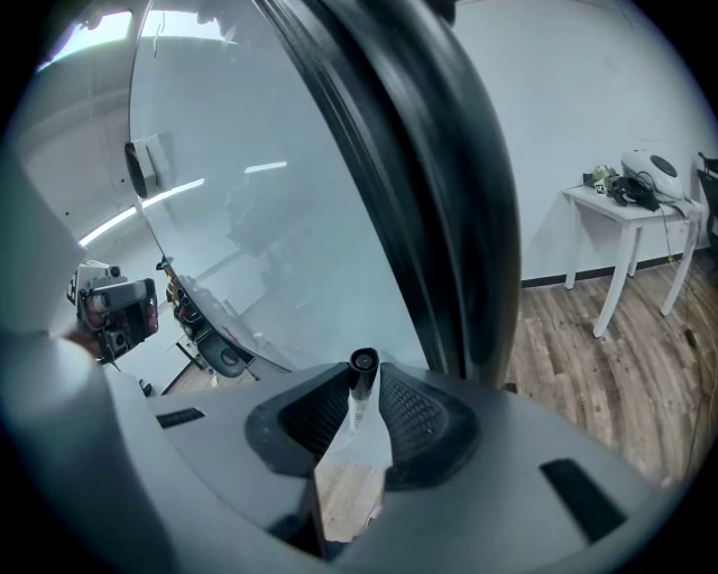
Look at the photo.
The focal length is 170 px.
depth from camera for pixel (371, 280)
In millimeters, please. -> Approximately 78 millimeters
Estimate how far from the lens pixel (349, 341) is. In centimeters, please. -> Approximately 11.8 centimeters
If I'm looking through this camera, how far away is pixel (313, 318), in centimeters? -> Approximately 12.5 centimeters
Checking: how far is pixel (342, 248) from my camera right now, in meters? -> Approximately 0.076 meters
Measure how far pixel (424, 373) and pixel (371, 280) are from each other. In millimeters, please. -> Approximately 48 millimeters
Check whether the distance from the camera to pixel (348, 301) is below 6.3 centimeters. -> No
